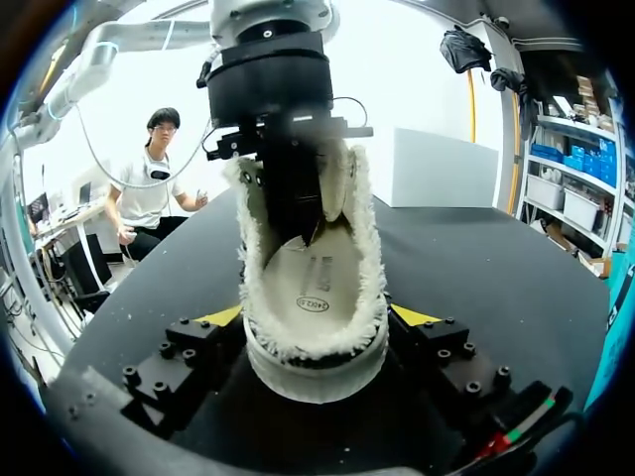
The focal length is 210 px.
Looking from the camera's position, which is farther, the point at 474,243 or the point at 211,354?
the point at 474,243

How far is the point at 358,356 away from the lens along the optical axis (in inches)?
2.75

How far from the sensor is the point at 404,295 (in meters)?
0.147

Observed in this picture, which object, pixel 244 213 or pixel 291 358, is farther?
pixel 244 213

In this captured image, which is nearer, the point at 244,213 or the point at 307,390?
the point at 307,390

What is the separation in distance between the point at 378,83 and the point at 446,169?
1087mm

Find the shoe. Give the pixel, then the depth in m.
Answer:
(313, 342), 0.073 m

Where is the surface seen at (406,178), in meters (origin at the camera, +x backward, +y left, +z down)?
(-0.335, -0.153, -0.103)

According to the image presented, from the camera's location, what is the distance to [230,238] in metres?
0.249

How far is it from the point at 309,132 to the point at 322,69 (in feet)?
0.199

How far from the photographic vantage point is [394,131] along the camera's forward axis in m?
0.300

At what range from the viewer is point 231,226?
0.939 feet

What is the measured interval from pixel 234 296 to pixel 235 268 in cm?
4.2

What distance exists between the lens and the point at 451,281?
0.509ft

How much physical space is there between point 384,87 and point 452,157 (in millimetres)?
1060

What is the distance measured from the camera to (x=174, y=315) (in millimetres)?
121

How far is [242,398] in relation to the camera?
0.075 meters

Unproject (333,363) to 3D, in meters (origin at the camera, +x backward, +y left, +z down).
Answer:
(-0.067, -0.005, 0.047)
